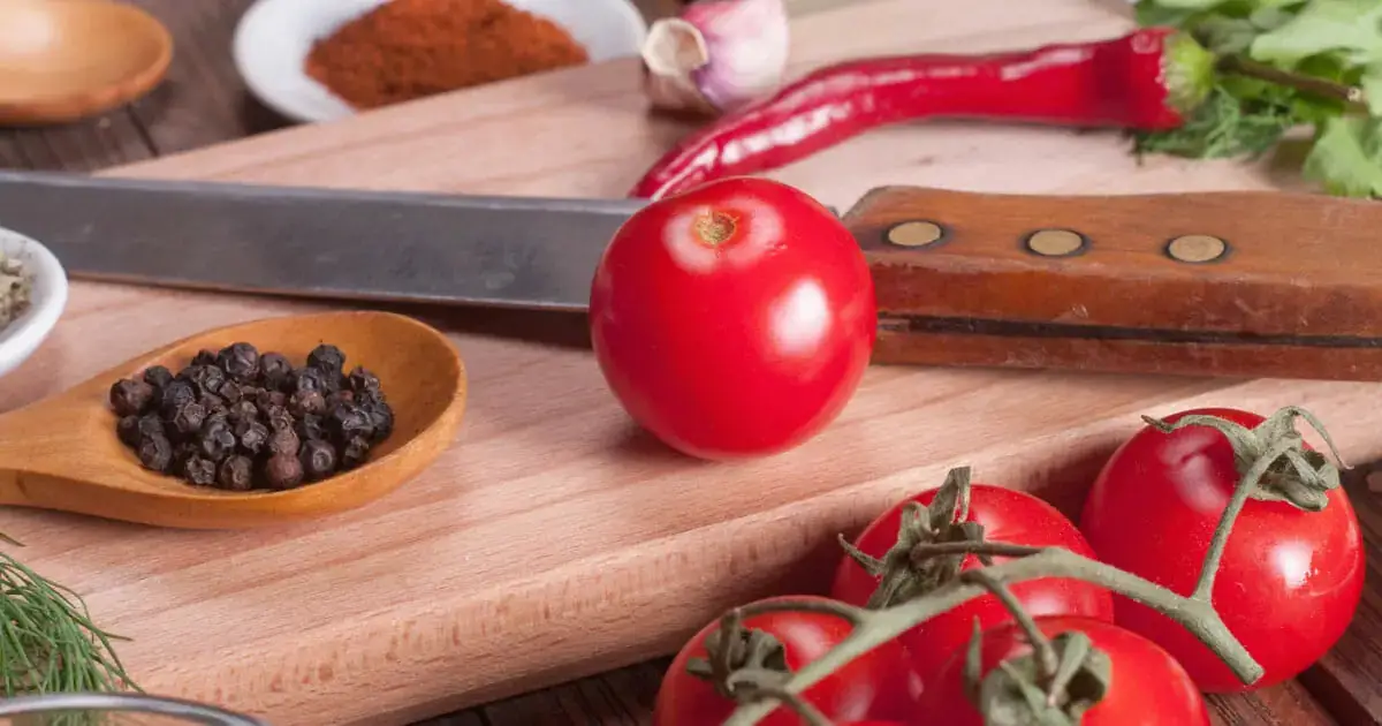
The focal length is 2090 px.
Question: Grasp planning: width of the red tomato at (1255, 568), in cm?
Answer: 4.3 cm

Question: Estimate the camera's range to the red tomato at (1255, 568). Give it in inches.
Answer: 11.9 in

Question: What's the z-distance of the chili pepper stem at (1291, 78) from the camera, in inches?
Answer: 16.1 in

